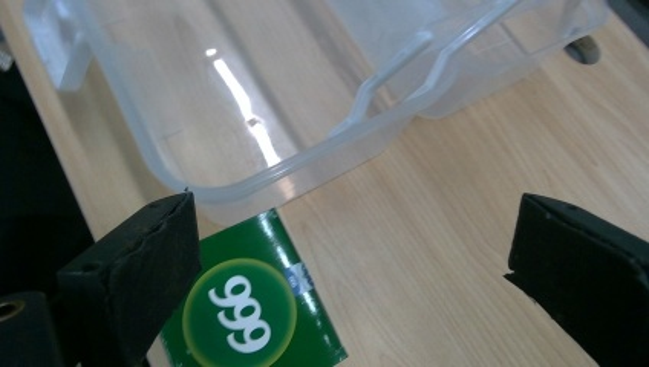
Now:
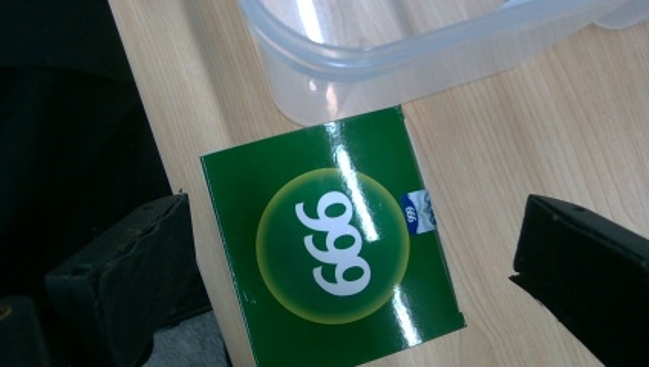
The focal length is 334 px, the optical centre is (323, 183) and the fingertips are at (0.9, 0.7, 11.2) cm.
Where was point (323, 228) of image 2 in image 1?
[231, 304]
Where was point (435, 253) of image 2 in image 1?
[316, 306]
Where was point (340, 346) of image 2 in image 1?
out of view
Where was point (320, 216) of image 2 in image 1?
[228, 296]
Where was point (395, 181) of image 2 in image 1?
[278, 260]
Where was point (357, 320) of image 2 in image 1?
out of view
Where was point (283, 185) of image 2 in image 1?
[197, 279]
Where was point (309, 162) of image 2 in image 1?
[217, 258]
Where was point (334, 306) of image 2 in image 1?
[246, 361]
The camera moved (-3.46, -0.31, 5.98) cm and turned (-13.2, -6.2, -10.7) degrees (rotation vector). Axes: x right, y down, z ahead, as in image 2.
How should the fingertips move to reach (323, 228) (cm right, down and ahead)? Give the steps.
In image 1: (231, 304)
Lens distortion: small
With the camera's turn undone = (231, 304) rotated by (13.2, 6.2, 10.7) degrees = (260, 207)
Shift in x = 260 - 323 = -63 px
Pixels from centre = 260 - 323 = -63 px
Depth = (focal length * move right - pixels from centre * move ahead) / shift = (334 * (-3.46) - (-63) * 5.98) / (-63) = (-1155.64 - (-376.74)) / (-63) = -778.9 / (-63) = 12.4 cm
Right of the camera = (x - centre x) * depth / focal length = (323 - 323) * 12.4 / 334 = 0.0 cm
Down from the camera = (y - centre y) * depth / focal length = (228 - 183) * 12.4 / 334 = 1.7 cm
Offset = (right, down, depth) - fingertips = (0.0, 1.7, 12.4) - (0.9, 0.7, 11.2) = (-0.9, 1.0, 1.2) cm
Between the fingers? maybe
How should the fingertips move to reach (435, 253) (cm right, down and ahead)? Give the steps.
In image 1: (316, 306)
Lens distortion: small
With the camera's turn undone = (316, 306) rotated by (13.2, 6.2, 10.7) degrees = (337, 225)
Shift in x = 337 - 435 = -98 px
Pixels from centre = 337 - 323 = 14 px
Depth = (focal length * move right - pixels from centre * move ahead) / shift = (334 * (-3.46) - 14 * 5.98) / (-98) = (-1155.64 - 83.72) / (-98) = -1239.36 / (-98) = 12.6 cm
Right of the camera = (x - centre x) * depth / focal length = (435 - 323) * 12.6 / 334 = 4.2 cm
Down from the camera = (y - centre y) * depth / focal length = (253 - 183) * 12.6 / 334 = 2.6 cm
Offset = (right, down, depth) - fingertips = (4.2, 2.6, 12.6) - (0.9, 0.7, 11.2) = (3.3, 1.9, 1.4) cm
Between the fingers? no
